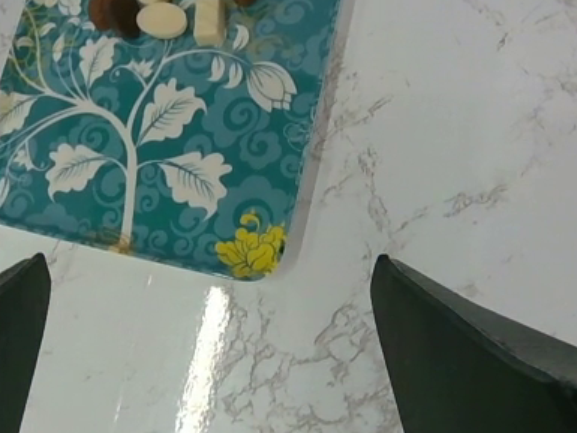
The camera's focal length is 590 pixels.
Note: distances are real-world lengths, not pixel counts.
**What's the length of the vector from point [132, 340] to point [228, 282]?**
My estimate is 8.0 centimetres.

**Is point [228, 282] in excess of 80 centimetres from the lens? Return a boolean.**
False

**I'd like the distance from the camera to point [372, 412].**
Point [372, 412] sits about 36.3 centimetres away.

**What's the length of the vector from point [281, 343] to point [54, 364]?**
16.9 centimetres or so.

